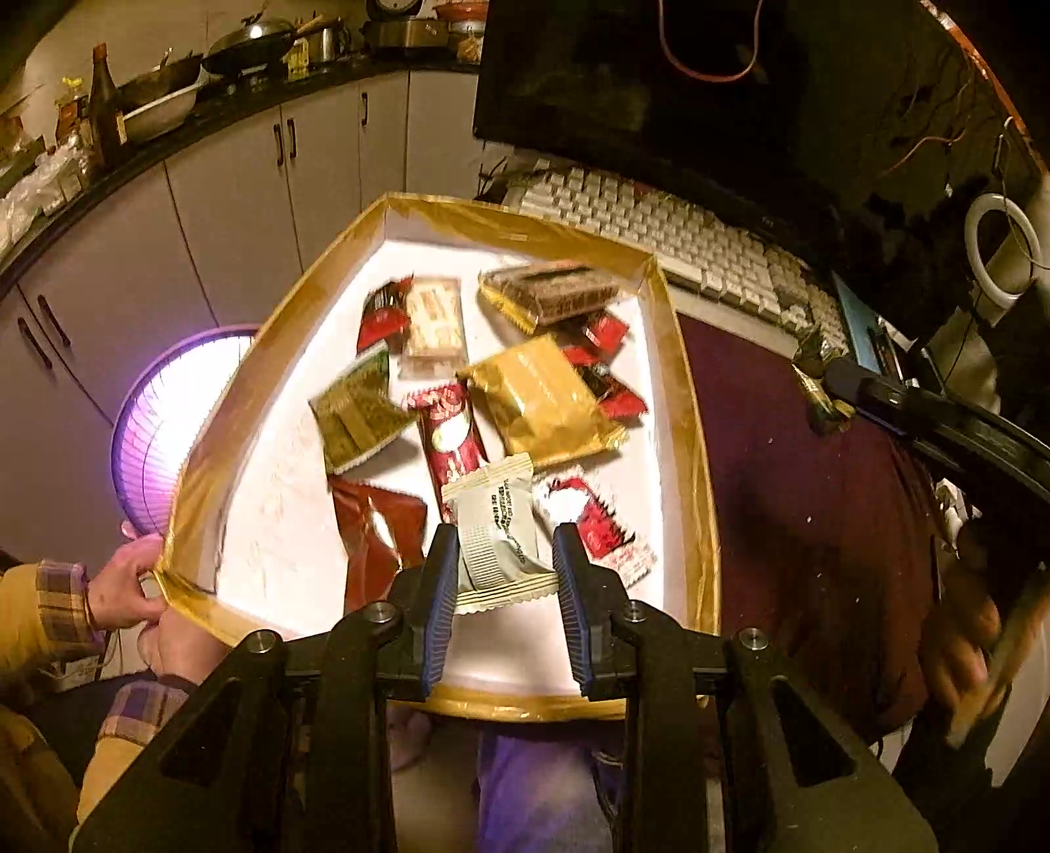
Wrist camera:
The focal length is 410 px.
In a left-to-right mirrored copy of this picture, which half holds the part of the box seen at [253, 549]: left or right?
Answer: right
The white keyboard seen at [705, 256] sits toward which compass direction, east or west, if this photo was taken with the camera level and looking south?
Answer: west
